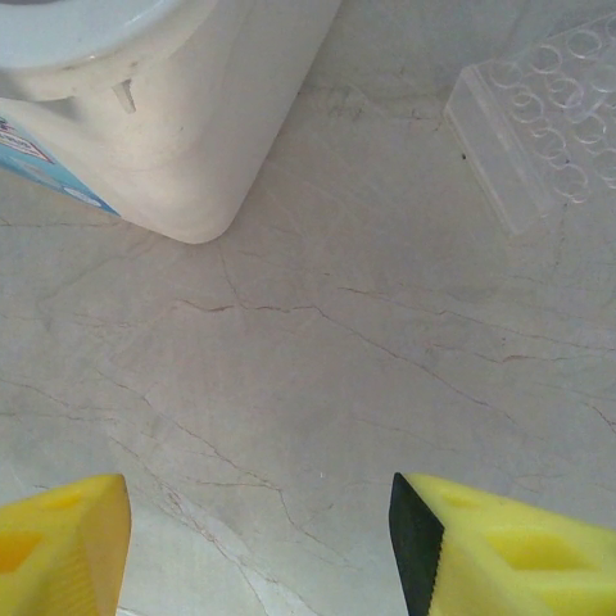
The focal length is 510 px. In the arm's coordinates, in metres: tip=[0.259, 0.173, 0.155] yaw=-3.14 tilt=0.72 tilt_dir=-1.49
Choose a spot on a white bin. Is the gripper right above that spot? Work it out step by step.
White bin: at (143, 108)
Where the gripper would land: (280, 465)
Offset right in the image ≈ -0.028 m
Offset up in the image ≈ 0.090 m
Image right, in the arm's axes = (cos(yaw), sin(yaw)) = (cos(-3.14), sin(-3.14)) = (-1.000, -0.002)
Image up, in the arm's axes = (-sin(yaw), cos(yaw)) = (0.002, -1.000)
Move = offset right × image right + offset up × image up = -0.028 × (-1.000, -0.002) + 0.090 × (0.002, -1.000) = (0.028, -0.090) m
New position = tip + move = (0.259, 0.173) + (0.028, -0.090) = (0.287, 0.083) m
Distance to move = √(0.028² + (-0.090)²) = 0.094 m
Lined up (within 0.02 m)? 0.094 ≥ 0.02, so no
